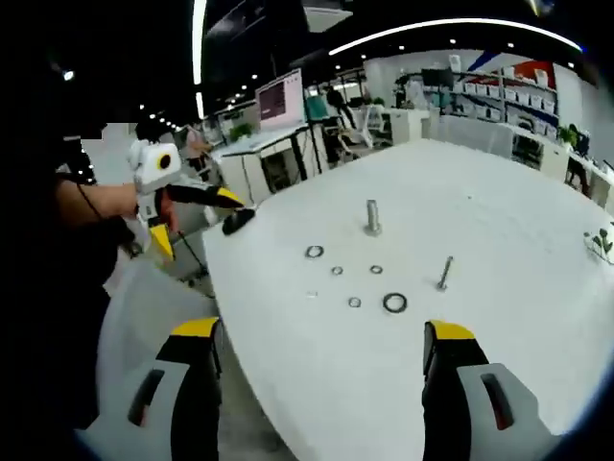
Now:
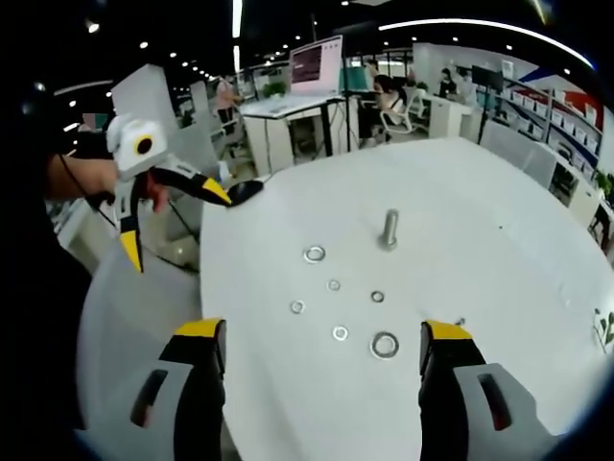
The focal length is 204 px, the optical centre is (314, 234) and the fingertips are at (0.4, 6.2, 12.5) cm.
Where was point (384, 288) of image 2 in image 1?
[380, 263]
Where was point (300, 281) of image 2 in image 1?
[306, 276]
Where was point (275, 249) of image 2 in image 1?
[277, 256]
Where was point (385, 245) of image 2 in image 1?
[372, 232]
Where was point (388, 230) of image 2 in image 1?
[371, 219]
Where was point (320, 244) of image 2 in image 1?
[317, 244]
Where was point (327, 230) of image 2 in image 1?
[320, 232]
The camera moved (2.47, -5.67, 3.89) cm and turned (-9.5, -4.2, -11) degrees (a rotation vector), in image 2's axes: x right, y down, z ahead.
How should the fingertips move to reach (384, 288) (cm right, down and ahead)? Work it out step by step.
Same point in image 1: (380, 263)
Lens distortion: small
Without the rotation = (380, 263) rotated by (9.5, 4.2, 11) degrees = (392, 243)
Disparity in y = 243 - 288 = -45 px
Pixels from centre = 243 - 234 = 9 px
Depth = (focal length * move down - pixels from centre * move ahead) / disparity = (204 * (-5.67) - 9 * 3.89) / (-45) = (-1156.68 - 35.01) / (-45) = -1191.69 / (-45) = 26.5 cm
Right of the camera ≈ 9.7 cm
Down from the camera ≈ 7.4 cm
From the fingertips = (right, down, depth) - fingertips = (9.7, 7.4, 26.5) - (0.4, 6.2, 12.5) = (9.3, 1.2, 14.0) cm
Between the fingers? no
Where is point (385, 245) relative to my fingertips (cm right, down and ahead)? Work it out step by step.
Same point in image 1: (372, 232)
Lens distortion: small
Without the rotation = (372, 232) rotated by (9.5, 4.2, 11) degrees = (392, 211)
Disparity in y = 211 - 245 = -34 px
Pixels from centre = 211 - 234 = -23 px
Depth = (focal length * move down - pixels from centre * move ahead) / disparity = (204 * (-5.67) - (-23) * 3.89) / (-34) = (-1156.68 - (-89.47)) / (-34) = -1067.21 / (-34) = 31.4 cm
Right of the camera ≈ 11.5 cm
Down from the camera ≈ 1.7 cm
From the fingertips = (right, down, depth) - fingertips = (11.5, 1.7, 31.4) - (0.4, 6.2, 12.5) = (11.1, -4.5, 18.9) cm
Between the fingers? no
